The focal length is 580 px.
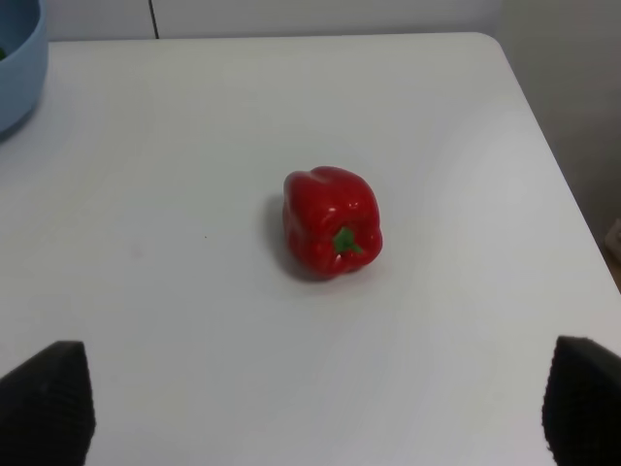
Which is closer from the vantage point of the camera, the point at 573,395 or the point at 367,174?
the point at 573,395

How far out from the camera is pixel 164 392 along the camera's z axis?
389mm

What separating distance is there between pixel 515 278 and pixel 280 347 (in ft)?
0.622

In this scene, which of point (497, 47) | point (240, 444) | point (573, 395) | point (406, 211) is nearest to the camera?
point (573, 395)

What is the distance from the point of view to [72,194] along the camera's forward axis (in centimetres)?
49.4

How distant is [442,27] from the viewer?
2.198ft

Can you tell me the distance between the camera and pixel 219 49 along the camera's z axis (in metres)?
0.633

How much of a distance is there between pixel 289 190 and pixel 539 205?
0.721 feet

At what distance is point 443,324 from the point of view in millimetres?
427

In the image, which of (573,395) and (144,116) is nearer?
(573,395)

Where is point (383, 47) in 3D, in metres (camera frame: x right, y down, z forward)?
(0.083, -0.209, 0.647)

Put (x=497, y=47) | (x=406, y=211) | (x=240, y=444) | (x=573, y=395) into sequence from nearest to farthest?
(x=573, y=395) → (x=240, y=444) → (x=406, y=211) → (x=497, y=47)

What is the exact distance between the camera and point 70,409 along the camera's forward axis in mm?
104

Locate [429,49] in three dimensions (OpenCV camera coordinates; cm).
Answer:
(13.3, -20.5, 64.6)

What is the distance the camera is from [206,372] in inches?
15.71

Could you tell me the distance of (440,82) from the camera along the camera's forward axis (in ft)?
2.004

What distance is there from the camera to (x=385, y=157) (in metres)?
0.538

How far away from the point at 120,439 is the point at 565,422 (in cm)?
32.1

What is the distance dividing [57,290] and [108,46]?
1.016 feet

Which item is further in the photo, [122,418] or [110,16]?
[110,16]

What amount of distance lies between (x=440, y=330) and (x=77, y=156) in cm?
34.5

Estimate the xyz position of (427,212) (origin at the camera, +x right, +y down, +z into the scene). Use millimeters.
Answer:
(102, -21, 498)

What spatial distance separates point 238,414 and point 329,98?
335 mm
